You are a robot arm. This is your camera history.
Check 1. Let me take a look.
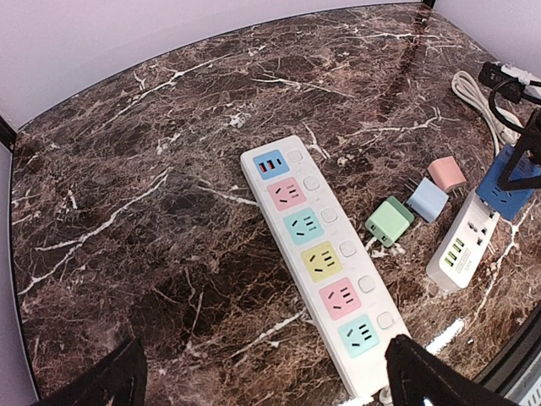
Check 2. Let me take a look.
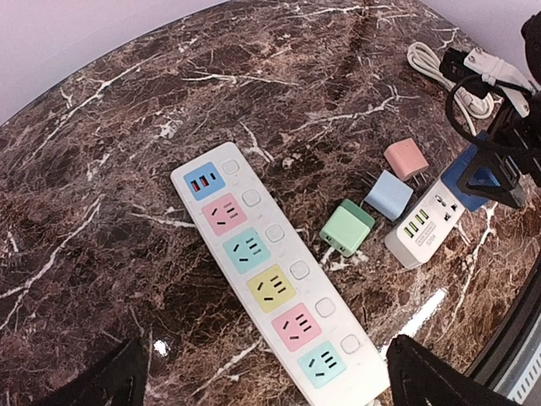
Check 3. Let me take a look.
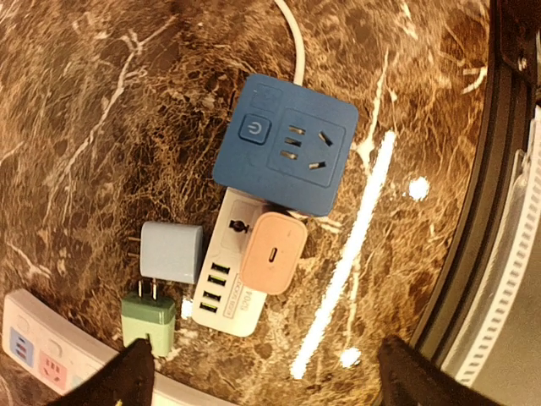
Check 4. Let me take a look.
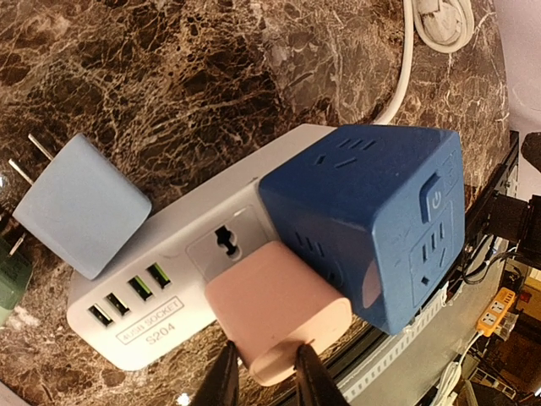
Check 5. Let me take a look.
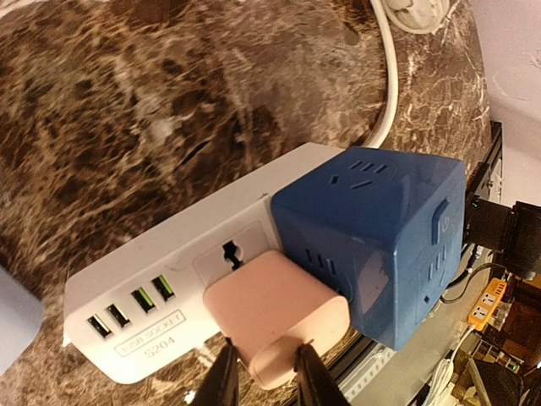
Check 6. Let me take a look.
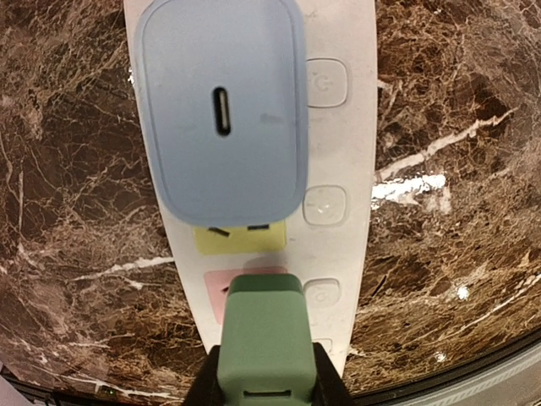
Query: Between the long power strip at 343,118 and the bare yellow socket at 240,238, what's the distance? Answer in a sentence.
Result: I'd say 55 millimeters.
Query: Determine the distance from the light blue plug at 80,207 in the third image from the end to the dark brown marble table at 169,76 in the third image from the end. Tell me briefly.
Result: Roughly 69 millimeters in a straight line.
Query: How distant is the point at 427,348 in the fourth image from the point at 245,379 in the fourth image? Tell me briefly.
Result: Around 353 millimeters, point to point.
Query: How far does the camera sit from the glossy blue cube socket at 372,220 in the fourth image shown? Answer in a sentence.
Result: The glossy blue cube socket at 372,220 in the fourth image shown sits about 70 millimeters away.
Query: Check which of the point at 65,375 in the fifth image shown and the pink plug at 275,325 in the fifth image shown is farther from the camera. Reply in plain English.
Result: The point at 65,375 in the fifth image shown, by depth.
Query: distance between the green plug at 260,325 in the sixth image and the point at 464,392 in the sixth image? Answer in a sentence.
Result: It's about 369 millimeters.
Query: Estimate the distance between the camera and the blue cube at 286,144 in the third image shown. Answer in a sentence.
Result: I'd say 133 millimeters.
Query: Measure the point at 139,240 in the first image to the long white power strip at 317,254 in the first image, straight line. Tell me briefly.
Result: Roughly 208 millimeters.
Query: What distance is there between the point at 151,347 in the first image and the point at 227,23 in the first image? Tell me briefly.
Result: Just about 588 millimeters.
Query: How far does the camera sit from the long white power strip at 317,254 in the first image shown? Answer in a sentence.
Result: It's roughly 287 millimeters from the lens.
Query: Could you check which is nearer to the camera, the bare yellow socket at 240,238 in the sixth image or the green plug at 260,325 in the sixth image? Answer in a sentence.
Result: The nearer one is the green plug.
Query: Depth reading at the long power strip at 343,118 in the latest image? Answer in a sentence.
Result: It's roughly 86 millimeters from the lens.
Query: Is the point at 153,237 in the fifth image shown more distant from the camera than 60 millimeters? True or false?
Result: True
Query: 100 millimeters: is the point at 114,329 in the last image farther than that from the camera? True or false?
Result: True
